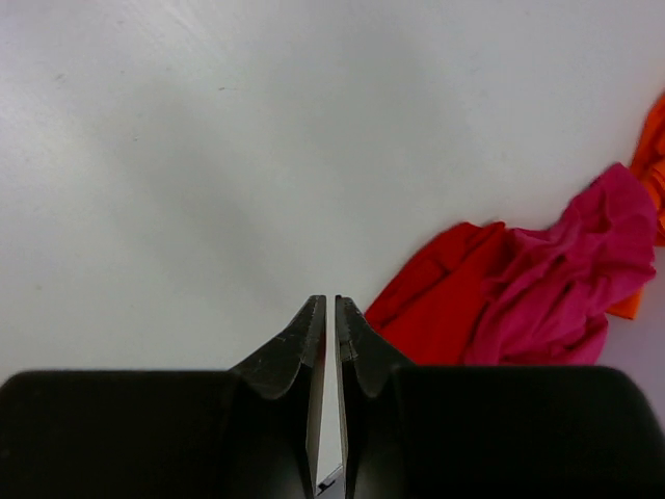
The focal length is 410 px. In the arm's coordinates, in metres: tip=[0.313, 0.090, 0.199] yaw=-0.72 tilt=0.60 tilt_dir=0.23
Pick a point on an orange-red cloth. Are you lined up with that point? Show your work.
Orange-red cloth: pixel (428, 311)
Where the gripper would land if lowered straight down: (240, 190)
Gap right in the image ≈ 0.162 m
Gap up in the image ≈ -0.129 m
Image right, in the arm's axes = (cos(yaw), sin(yaw)) = (cos(-0.72), sin(-0.72)) = (0.752, -0.659)
Image up, in the arm's axes = (-sin(yaw), cos(yaw)) = (0.659, 0.752)
Move = gap right × image right + gap up × image up = 0.162 × (0.752, -0.659) + (-0.129) × (0.659, 0.752) = (0.037, -0.204) m
New position = tip + move = (0.313, 0.090) + (0.037, -0.204) = (0.350, -0.114) m
Distance to move = √(0.037² + (-0.204)²) = 0.207 m
Lined up (within 0.02 m)? 0.207 ≥ 0.02, so no
